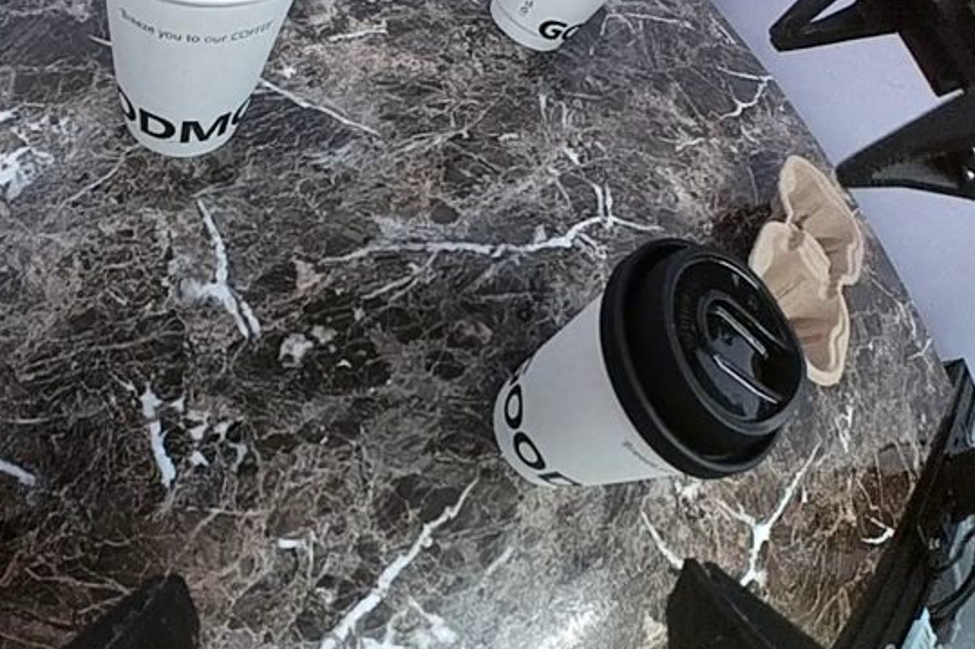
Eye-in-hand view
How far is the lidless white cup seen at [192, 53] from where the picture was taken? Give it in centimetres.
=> Close to 21.0 cm.
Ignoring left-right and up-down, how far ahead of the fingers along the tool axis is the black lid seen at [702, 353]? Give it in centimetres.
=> 9.5 cm forward.
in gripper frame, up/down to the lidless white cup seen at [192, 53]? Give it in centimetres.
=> Move 8.0 cm up.
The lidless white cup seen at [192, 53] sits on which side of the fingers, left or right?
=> The lidless white cup seen at [192, 53]? left.
